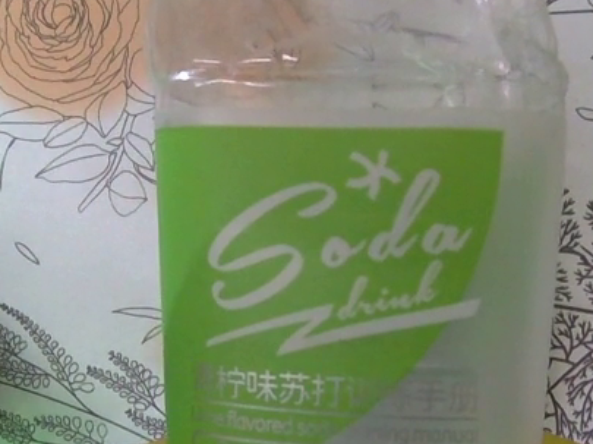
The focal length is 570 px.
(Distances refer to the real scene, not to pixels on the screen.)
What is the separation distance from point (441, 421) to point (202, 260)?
33 millimetres

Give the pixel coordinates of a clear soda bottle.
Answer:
(356, 289)

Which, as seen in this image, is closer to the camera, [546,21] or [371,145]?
[371,145]

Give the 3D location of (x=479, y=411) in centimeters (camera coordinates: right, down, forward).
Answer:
(2.1, 2.2, 6.4)

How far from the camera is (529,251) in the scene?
0.065m

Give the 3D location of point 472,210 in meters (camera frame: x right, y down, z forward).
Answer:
(0.020, -0.001, 0.063)

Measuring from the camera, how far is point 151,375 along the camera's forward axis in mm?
130

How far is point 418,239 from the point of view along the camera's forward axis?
0.208 feet

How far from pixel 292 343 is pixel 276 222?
0.014 metres

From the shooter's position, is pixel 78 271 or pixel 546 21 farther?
pixel 78 271

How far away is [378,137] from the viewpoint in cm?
6.4

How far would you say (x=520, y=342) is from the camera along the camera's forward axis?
65mm

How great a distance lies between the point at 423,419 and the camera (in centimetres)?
6.4

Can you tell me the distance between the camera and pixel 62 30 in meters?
0.131

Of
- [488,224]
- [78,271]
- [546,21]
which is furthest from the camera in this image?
[78,271]

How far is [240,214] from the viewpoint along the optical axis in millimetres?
66
